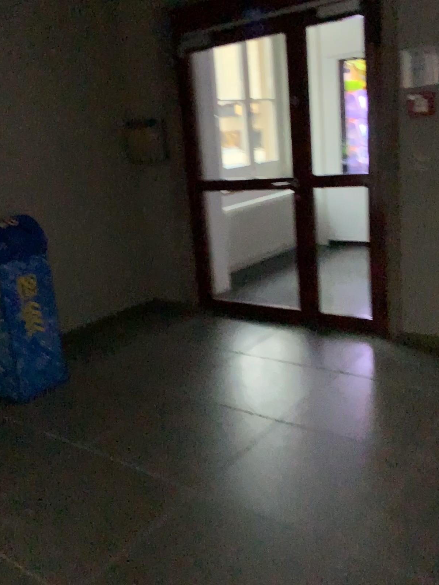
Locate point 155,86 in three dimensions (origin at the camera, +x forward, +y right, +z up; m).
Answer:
(4.67, -0.52, 1.68)

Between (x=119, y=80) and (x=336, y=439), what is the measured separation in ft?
10.7

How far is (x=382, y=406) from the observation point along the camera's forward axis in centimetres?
307

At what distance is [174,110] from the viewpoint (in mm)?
4564

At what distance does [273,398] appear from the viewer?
10.8 ft

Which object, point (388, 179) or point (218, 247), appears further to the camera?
point (218, 247)

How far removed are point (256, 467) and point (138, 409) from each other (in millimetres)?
918

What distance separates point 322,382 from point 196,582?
1664mm

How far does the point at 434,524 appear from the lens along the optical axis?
2.17 m

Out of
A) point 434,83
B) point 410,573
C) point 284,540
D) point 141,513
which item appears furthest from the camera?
point 434,83

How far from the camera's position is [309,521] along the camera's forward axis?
224 cm

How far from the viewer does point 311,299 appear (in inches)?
167

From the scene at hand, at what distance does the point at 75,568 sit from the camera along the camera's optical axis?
2.10 meters

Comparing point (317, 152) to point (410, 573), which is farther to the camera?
point (317, 152)

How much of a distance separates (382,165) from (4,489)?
2.78m

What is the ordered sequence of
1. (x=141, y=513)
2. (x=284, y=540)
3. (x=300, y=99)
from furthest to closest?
(x=300, y=99)
(x=141, y=513)
(x=284, y=540)

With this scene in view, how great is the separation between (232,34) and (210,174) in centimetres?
105

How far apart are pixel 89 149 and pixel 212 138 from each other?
3.18 feet

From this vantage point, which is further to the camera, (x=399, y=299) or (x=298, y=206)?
(x=298, y=206)

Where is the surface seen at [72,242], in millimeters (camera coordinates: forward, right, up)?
(4465, -1131, 387)

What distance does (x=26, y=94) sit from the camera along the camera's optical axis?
4.00 meters

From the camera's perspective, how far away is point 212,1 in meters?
4.11

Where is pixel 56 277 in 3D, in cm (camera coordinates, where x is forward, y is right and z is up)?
(437, -123, 11)
